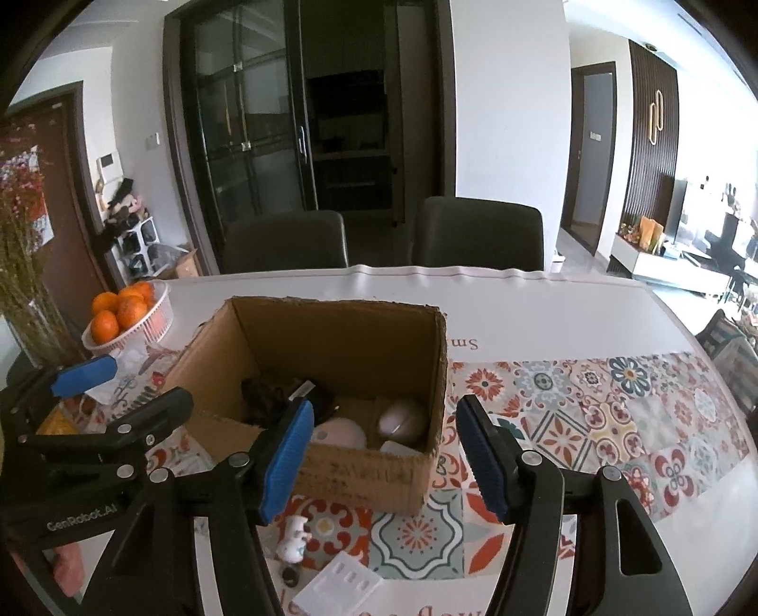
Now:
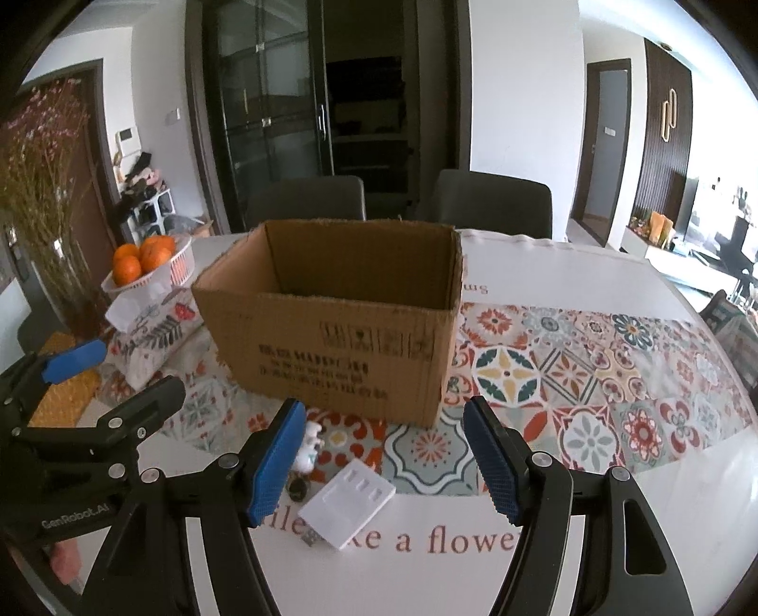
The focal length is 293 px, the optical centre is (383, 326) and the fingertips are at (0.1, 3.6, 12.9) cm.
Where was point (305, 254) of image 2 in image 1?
[278, 333]
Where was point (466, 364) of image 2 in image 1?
[454, 440]
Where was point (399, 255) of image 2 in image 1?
[379, 337]
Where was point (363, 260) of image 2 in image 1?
[340, 341]
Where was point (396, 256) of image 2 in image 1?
[376, 338]
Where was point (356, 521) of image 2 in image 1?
[347, 606]
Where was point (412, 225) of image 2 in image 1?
[391, 307]
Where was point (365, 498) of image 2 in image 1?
[354, 589]
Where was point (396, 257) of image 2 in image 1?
[376, 339]
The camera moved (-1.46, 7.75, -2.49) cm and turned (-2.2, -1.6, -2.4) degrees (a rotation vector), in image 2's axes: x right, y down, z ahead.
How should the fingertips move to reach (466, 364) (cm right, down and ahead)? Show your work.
Match in image 1: (454, 440)
Lens distortion: too large to triangulate
Estimated depth: about 34.0 cm
Right of the camera: about 10.0 cm
Down from the camera: about 4.5 cm
Offset = (right, down, depth) - fingertips = (10.0, 4.5, 34.0) - (0.1, 3.6, 12.9) = (9.9, 0.9, 21.1) cm
Is that point where the fingertips would close? no
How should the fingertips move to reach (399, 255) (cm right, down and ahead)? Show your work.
Match in image 1: (379, 337)
Lens distortion: small
Without the rotation = (379, 337) rotated by (2.2, 1.6, 2.4) degrees = (387, 326)
Parallax in y = 326 - 255 = 71 px
Pixels from centre = 326 - 326 = 0 px
Depth = (focal length * move down - pixels from centre * move ahead) / parallax = (293 * 7.75 - 0 * (-2.49)) / 71 = (2270.75 - 0) / 71 = 2270.75 / 71 = 32.0 cm
Right of the camera: about 1.8 cm
Down from the camera: about -8.0 cm
Offset = (right, down, depth) - fingertips = (1.8, -8.0, 32.0) - (0.1, 3.6, 12.9) = (1.7, -11.6, 19.1) cm
Is that point where the fingertips would close? no
